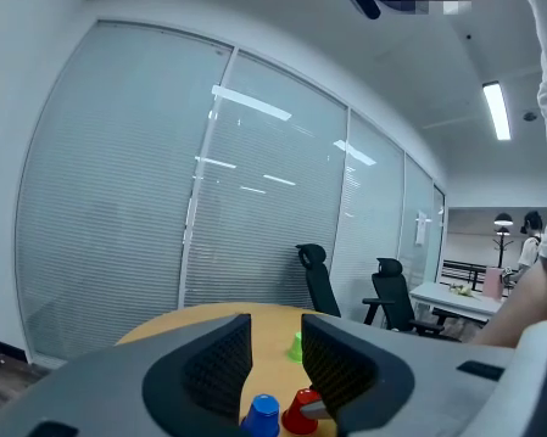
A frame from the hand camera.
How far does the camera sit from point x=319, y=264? 1187 mm.
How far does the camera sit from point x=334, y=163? 1395 mm.
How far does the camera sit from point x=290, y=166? 1218 mm.
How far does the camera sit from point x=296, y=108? 1237 mm.
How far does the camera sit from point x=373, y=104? 1692 mm.
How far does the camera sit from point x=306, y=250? 1044 mm.
